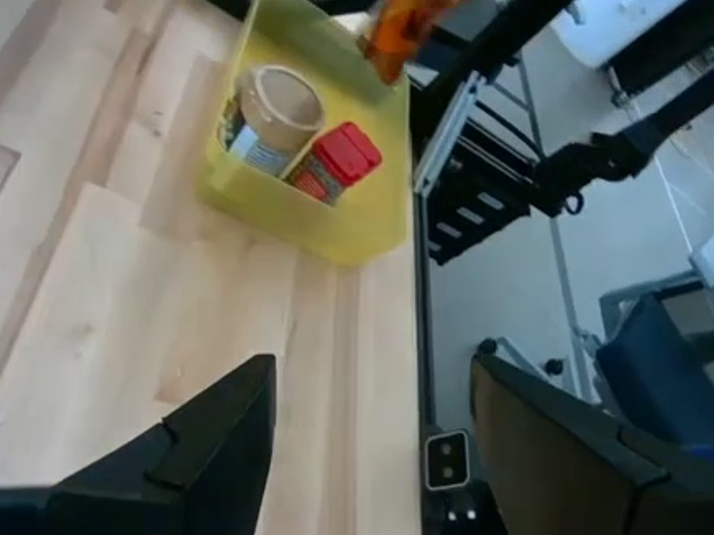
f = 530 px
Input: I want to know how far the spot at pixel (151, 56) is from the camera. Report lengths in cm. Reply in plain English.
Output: The depth of the spot at pixel (151, 56) is 47.1 cm.
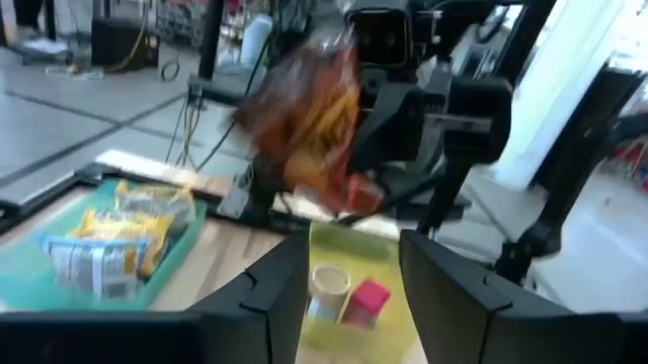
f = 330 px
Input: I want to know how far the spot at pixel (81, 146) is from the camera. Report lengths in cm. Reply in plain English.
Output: The depth of the spot at pixel (81, 146) is 244.4 cm.
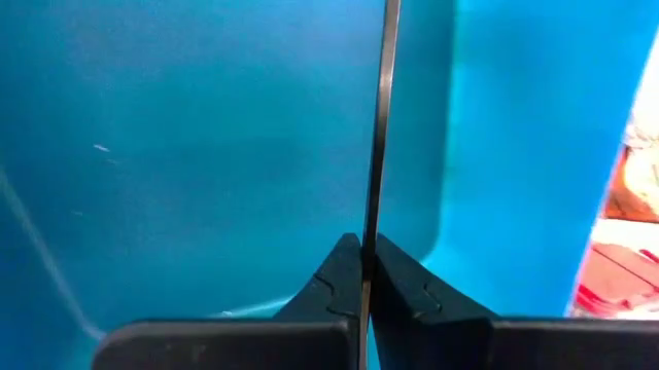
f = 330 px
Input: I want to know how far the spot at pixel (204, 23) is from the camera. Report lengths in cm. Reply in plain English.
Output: The depth of the spot at pixel (204, 23) is 10.7 cm.
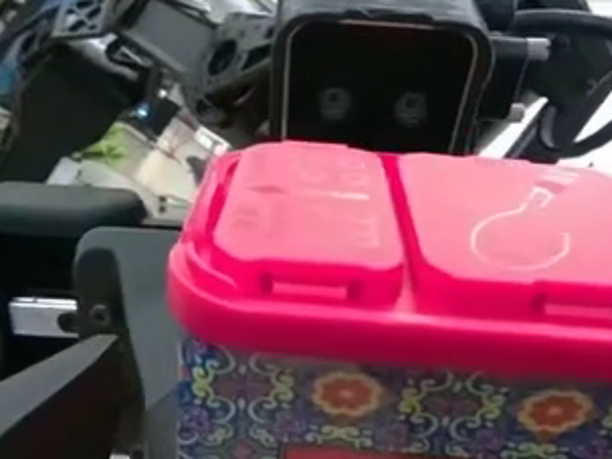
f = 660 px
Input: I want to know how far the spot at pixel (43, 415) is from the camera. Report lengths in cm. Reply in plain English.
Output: The depth of the spot at pixel (43, 415) is 7.8 cm.
